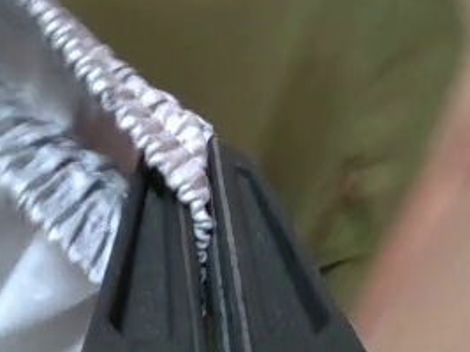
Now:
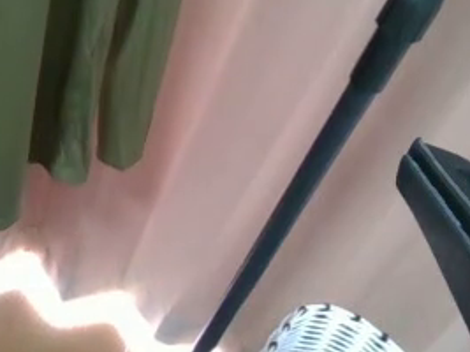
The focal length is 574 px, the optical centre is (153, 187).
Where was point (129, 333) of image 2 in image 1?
out of view
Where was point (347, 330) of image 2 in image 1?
out of view
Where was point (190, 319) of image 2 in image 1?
out of view
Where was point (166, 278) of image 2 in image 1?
out of view
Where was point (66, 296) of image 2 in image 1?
out of view
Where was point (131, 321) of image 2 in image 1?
out of view
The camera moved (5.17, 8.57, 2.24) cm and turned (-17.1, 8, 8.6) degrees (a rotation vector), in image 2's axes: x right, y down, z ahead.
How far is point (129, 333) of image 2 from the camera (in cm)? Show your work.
In image 1: out of view, so can't triangulate
Depth ≈ 102.5 cm
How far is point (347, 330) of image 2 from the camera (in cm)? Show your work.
In image 1: out of view, so can't triangulate
Depth ≈ 66.3 cm
